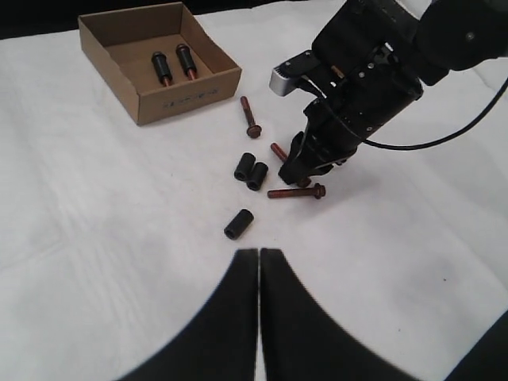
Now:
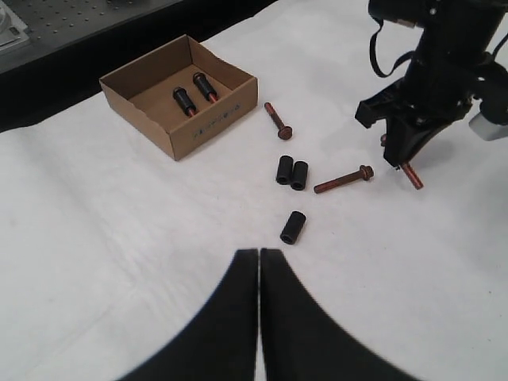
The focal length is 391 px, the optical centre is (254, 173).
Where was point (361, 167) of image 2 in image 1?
[316, 184]
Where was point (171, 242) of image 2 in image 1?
[112, 206]
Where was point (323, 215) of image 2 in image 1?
[269, 220]
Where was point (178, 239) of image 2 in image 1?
[121, 205]
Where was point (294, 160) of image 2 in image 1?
[256, 160]
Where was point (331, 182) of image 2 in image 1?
[285, 191]
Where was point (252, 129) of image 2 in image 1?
[222, 117]
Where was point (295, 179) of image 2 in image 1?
[252, 179]
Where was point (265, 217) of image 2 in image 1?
[214, 207]
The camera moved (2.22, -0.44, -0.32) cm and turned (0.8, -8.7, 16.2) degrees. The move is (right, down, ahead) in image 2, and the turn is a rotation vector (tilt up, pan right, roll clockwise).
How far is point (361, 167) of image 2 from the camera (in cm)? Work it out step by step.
Match in image 1: (316, 184)
Lens distortion: small
Without the rotation = (316, 184) rotated by (-0.8, 8.7, -16.2) degrees = (380, 163)
Disparity in x = 380 - 361 = 19 px
Pixels from centre = 380 - 254 = 126 px
Depth = (focal length × move right - pixels from centre × move ahead) / disparity = (391 × 2.22 - 126 × (-0.32)) / 19 = (868.02 - (-40.32)) / 19 = 908.34 / 19 = 47.8 cm
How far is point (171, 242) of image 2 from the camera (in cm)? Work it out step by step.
Match in image 1: (112, 206)
Lens distortion: small
Without the rotation = (112, 206) rotated by (-0.8, 8.7, -16.2) degrees = (190, 239)
Disparity in x = 190 - 171 = 19 px
Pixels from centre = 190 - 254 = -64 px
Depth = (focal length × move right - pixels from centre × move ahead) / disparity = (391 × 2.22 - (-64) × (-0.32)) / 19 = (868.02 - 20.48) / 19 = 847.54 / 19 = 44.6 cm
